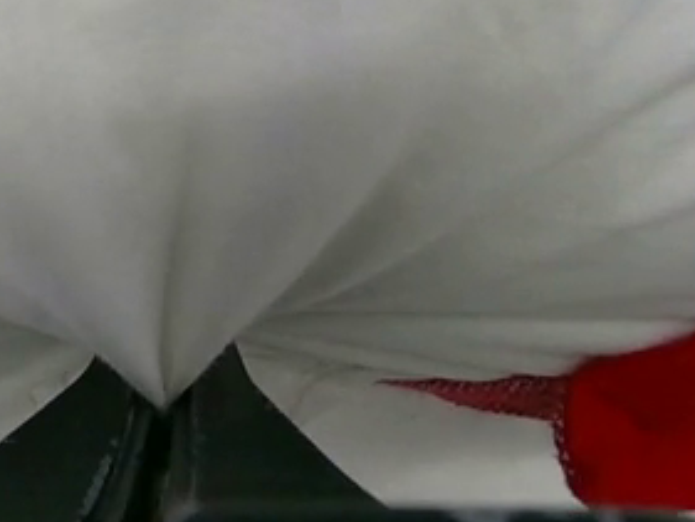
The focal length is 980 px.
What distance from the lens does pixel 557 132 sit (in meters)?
0.133

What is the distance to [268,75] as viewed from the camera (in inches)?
4.80

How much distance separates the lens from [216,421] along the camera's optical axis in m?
0.094

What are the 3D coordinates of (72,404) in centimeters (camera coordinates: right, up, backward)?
(-2.8, -1.5, -9.8)

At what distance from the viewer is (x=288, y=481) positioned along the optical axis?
0.081 metres

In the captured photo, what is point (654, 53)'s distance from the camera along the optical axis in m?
0.131

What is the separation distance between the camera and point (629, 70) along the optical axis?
0.131 m

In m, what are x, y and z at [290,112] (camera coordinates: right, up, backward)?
(-0.007, 0.019, -0.123)

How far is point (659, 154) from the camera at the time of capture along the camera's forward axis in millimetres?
135

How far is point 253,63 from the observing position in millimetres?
122

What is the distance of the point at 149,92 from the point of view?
120 mm
